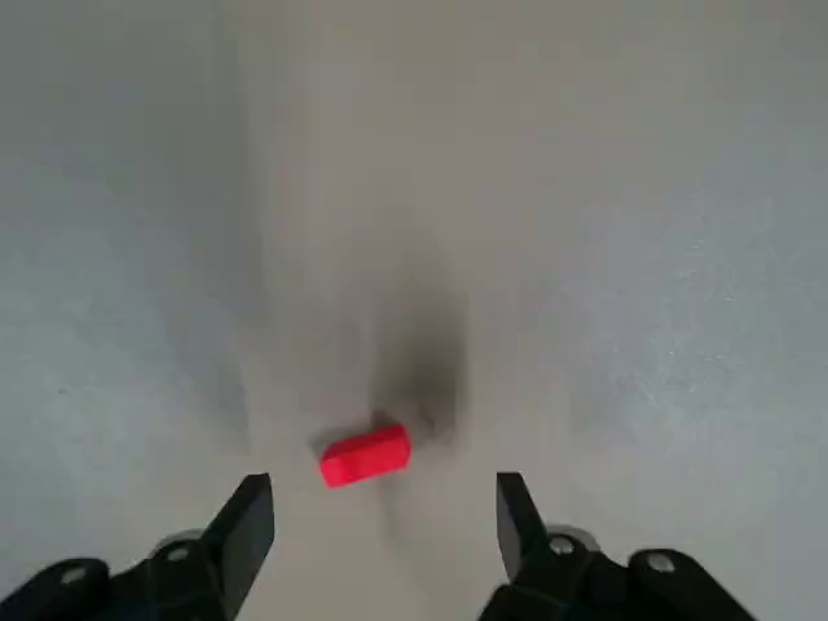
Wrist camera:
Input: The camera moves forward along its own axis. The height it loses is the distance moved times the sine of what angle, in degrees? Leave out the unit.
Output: 78
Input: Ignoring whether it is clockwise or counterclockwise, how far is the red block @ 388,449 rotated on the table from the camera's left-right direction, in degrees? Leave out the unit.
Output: 17
